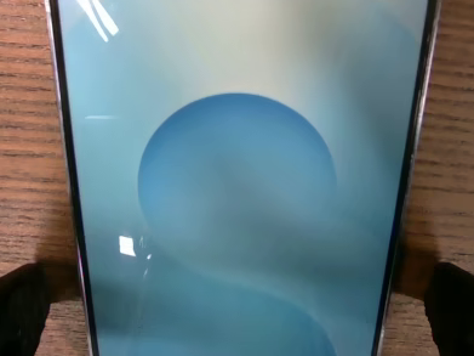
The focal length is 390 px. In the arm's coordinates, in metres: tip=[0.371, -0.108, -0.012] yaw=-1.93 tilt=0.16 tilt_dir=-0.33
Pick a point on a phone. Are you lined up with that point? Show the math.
Phone: pixel (241, 50)
Spot straight below the gripper: (237, 283)
Error right in the picture: about 0.002 m
Error up in the picture: about 0.055 m
Picture right, in the arm's axes = (cos(yaw), sin(yaw)) = (cos(-1.93), sin(-1.93)) = (-0.352, -0.936)
Picture up, in the arm's axes = (-sin(yaw), cos(yaw)) = (0.936, -0.352)
Move = error right * picture right + error up * picture up = 0.002 * (-0.352, -0.936) + 0.055 * (0.936, -0.352) = (0.051, -0.021) m
Target = tip + move = (0.371, -0.108) + (0.051, -0.021) = (0.422, -0.129) m
Length of the move = sqrt(0.051^2 + (-0.021)^2) = 0.055 m
Lined up (within 0.02 m)? 0.055 >= 0.02, so no
